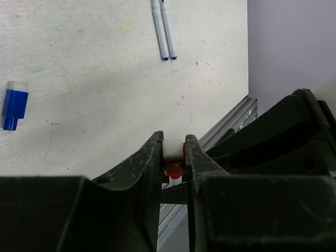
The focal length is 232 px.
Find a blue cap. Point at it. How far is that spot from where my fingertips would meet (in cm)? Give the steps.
Where the fingertips would meet: at (175, 139), depth: about 14.9 cm
Blue cap: at (13, 106), depth: about 18.2 cm
Forward = object depth - fingertip depth = 18.2 - 14.9 = 3.3 cm
Right of the fingertips: about -13.1 cm
Down from the fingertips: about -2.2 cm
Total distance = sqrt(forward^2 + right^2 + down^2) = sqrt(3.3^2 + (-13.1)^2 + (-2.2)^2) = 13.7 cm
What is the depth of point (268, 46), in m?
0.648
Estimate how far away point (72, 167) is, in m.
0.246
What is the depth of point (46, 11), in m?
0.204
